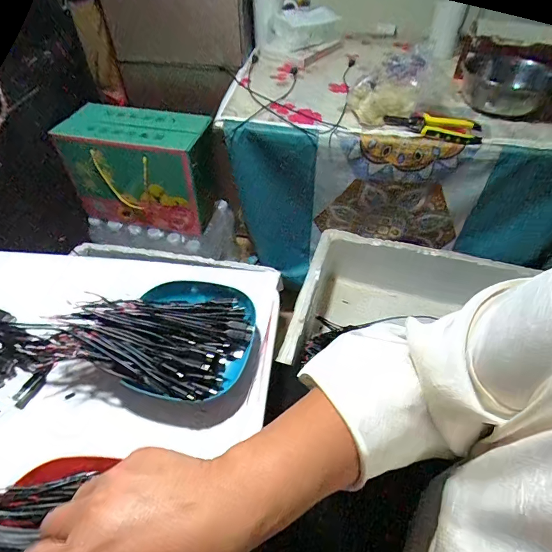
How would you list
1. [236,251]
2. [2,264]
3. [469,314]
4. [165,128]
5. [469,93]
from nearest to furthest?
[469,314], [2,264], [469,93], [165,128], [236,251]

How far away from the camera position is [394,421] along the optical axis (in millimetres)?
276

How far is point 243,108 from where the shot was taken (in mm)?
739

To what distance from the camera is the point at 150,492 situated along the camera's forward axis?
216mm

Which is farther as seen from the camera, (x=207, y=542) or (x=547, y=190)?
(x=547, y=190)

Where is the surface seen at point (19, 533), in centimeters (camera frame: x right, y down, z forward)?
(-18.0, 18.1, 26.8)

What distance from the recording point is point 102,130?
804 millimetres

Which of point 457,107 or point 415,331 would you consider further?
point 457,107

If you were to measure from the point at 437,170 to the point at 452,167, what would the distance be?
2.5 centimetres

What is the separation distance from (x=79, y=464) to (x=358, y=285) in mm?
736

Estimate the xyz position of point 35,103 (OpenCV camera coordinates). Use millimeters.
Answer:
(-516, -370, 816)

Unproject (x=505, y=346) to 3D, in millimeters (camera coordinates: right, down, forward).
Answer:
(156, 48, 259)

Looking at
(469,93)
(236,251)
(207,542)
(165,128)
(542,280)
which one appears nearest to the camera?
(207,542)

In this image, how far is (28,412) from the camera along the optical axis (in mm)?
373

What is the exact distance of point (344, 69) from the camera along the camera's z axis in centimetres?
84.5

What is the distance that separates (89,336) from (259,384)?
17.3 cm

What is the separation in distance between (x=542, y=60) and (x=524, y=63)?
1.31 inches

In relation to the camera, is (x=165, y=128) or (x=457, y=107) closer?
(x=457, y=107)

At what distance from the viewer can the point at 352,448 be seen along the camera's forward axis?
25.5 centimetres

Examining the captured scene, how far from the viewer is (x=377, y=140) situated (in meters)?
0.689

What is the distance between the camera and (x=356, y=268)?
0.916 m

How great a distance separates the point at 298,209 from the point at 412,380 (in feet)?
1.916

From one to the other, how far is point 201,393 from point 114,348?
98 millimetres
